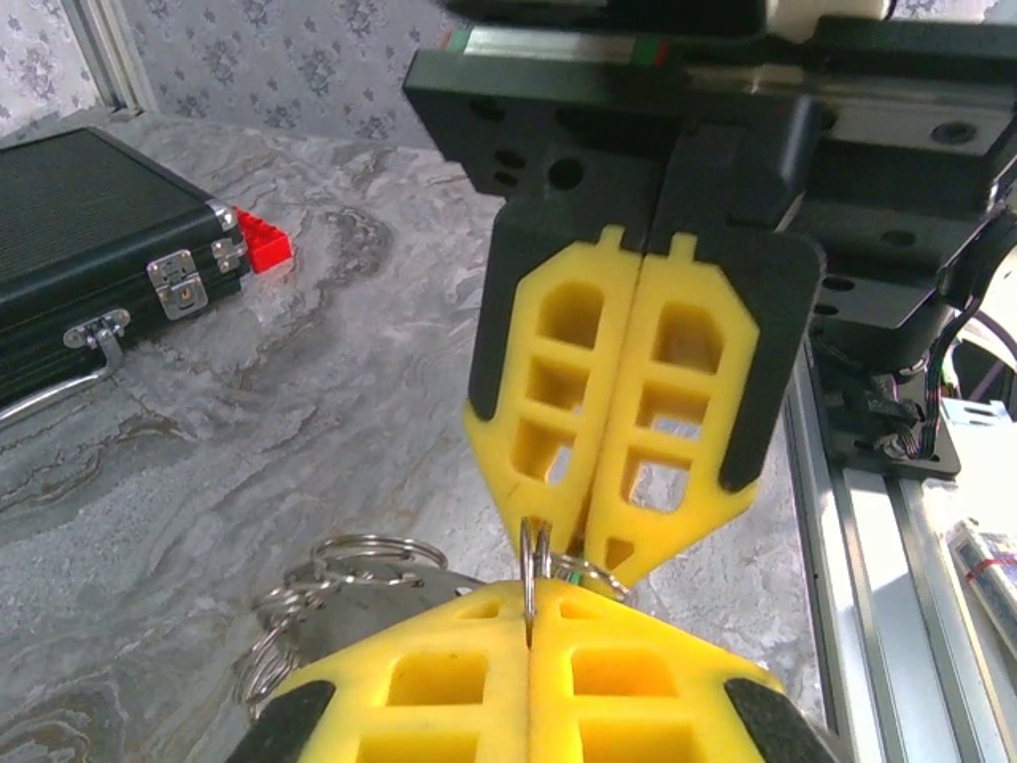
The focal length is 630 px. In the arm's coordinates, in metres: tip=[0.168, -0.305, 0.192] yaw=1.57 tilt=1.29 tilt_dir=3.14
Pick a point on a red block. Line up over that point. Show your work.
Red block: pixel (270, 250)
Going straight down, the gripper lands: below the picture
Error right in the picture ≈ -0.182 m
Error up in the picture ≈ 0.356 m
Picture right, in the arm's axes = (cos(yaw), sin(yaw)) = (cos(1.57), sin(1.57)) = (0.001, 1.000)
Picture up, in the arm's axes = (-sin(yaw), cos(yaw)) = (-1.000, 0.001)
Move = error right × picture right + error up × picture up = -0.182 × (0.001, 1.000) + 0.356 × (-1.000, 0.001) = (-0.356, -0.182) m
Goal = tip + move = (0.168, -0.305) + (-0.356, -0.182) = (-0.188, -0.487) m
Distance to move = √((-0.356)² + (-0.182)²) = 0.400 m
Lined up before moving (within 0.02 m)? 0.400 ≥ 0.02, so no
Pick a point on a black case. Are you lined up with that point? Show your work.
Black case: pixel (115, 245)
Going straight down, the gripper lands: below the picture
Error right in the picture ≈ -0.232 m
Error up in the picture ≈ 0.267 m
Picture right, in the arm's axes = (cos(yaw), sin(yaw)) = (cos(1.57), sin(1.57)) = (0.001, 1.000)
Picture up, in the arm's axes = (-sin(yaw), cos(yaw)) = (-1.000, 0.001)
Move = error right × picture right + error up × picture up = -0.232 × (0.001, 1.000) + 0.267 × (-1.000, 0.001) = (-0.267, -0.232) m
Goal = tip + move = (0.168, -0.305) + (-0.267, -0.232) = (-0.099, -0.537) m
Distance to move = √((-0.267)² + (-0.232)²) = 0.354 m
Lined up (within 0.02 m)? 0.354 ≥ 0.02, so no
